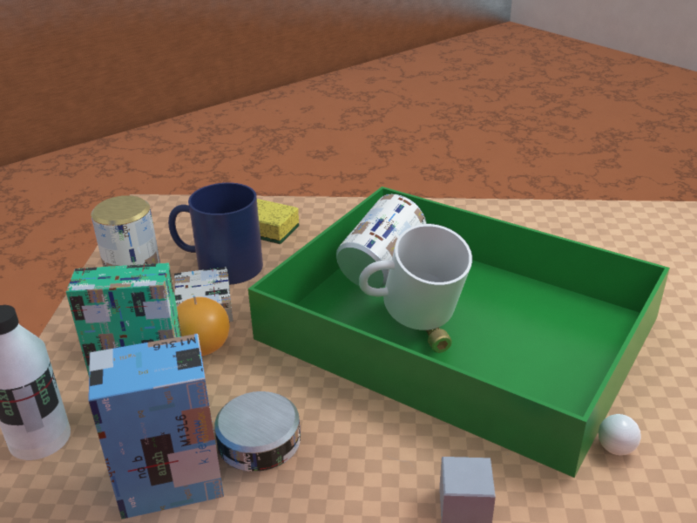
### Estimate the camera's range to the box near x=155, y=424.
65.1 cm.

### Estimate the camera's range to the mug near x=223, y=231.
97.2 cm.

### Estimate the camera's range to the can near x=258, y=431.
74.3 cm.

